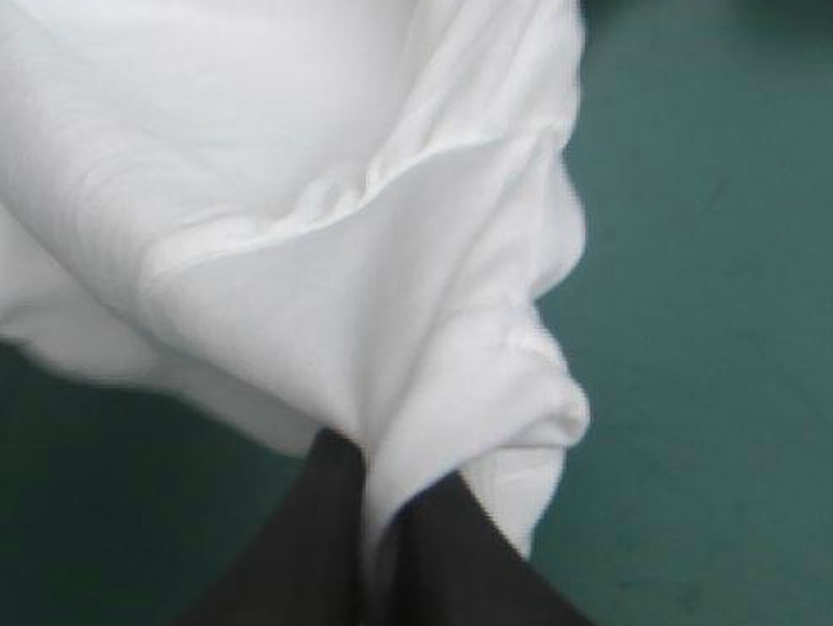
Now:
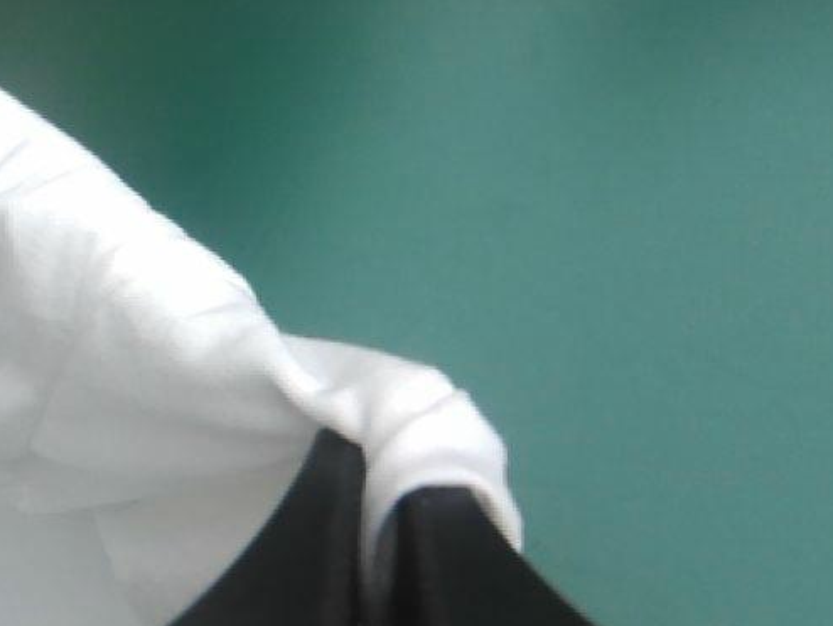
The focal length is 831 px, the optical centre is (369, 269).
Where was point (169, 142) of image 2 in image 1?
out of view
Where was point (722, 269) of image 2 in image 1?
out of view
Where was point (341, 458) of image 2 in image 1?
on the gripper
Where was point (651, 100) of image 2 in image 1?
out of view
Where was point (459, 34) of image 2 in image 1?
out of view
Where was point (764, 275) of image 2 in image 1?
out of view
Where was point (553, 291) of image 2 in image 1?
out of view
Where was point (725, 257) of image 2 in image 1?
out of view
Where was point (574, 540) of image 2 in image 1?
out of view
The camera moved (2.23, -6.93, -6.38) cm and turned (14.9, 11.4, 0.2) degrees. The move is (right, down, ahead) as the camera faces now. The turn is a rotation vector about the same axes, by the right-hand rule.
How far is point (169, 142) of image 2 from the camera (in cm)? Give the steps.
Match in image 1: out of view, so can't triangulate
Depth: about 42.3 cm
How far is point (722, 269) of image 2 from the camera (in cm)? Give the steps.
Match in image 1: out of view, so can't triangulate
Depth: about 41.4 cm
